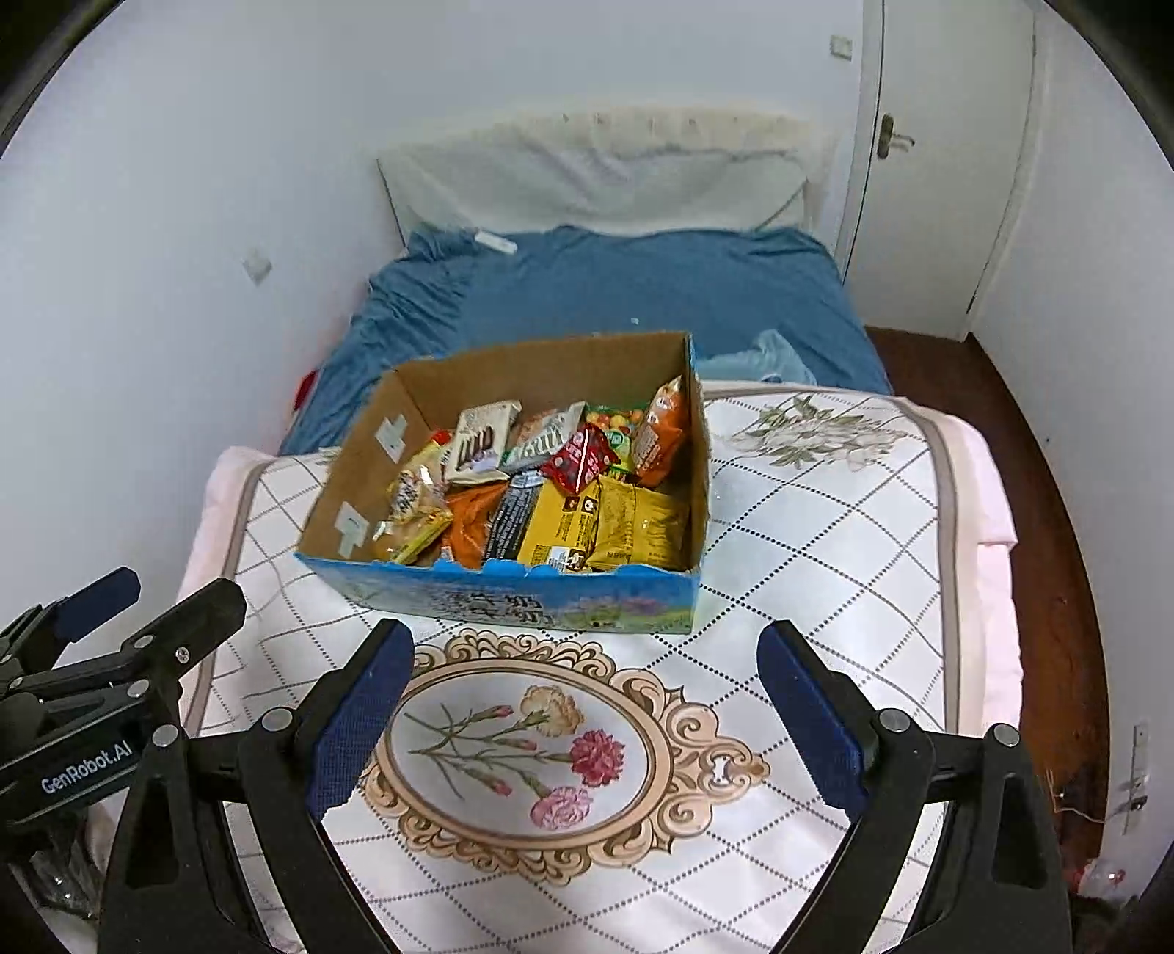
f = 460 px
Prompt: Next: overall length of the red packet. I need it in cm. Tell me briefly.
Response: The actual length of the red packet is close to 6.6 centimeters.

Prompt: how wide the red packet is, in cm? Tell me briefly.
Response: To grasp the red packet, the gripper must open about 4.4 centimeters.

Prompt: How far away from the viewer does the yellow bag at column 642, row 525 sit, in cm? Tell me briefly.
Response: The camera is separated from the yellow bag at column 642, row 525 by 38.8 centimeters.

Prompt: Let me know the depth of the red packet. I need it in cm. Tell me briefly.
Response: The red packet has a depth from the camera of 42.2 centimeters.

